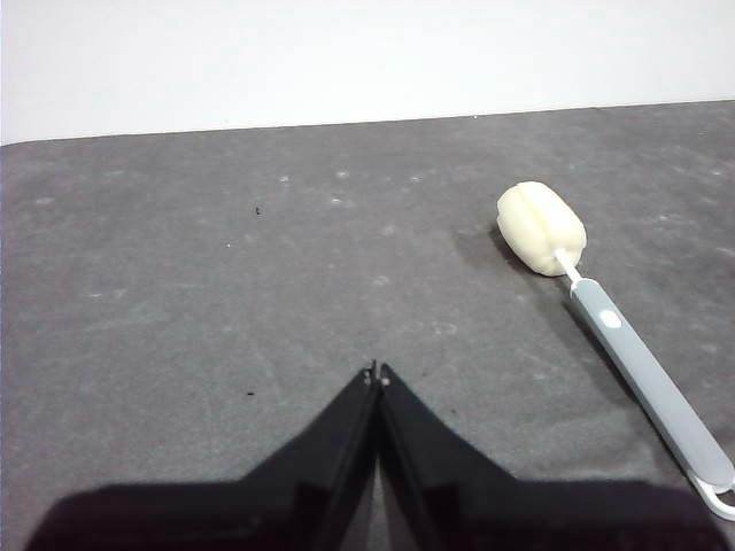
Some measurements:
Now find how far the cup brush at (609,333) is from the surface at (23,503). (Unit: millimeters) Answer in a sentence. I'd say 317 mm.
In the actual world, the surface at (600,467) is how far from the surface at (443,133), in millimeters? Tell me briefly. Around 534 mm, point to point.
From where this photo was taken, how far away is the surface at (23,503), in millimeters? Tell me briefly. 236 mm.
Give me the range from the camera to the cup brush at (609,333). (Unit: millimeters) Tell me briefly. Estimated at 315 mm.
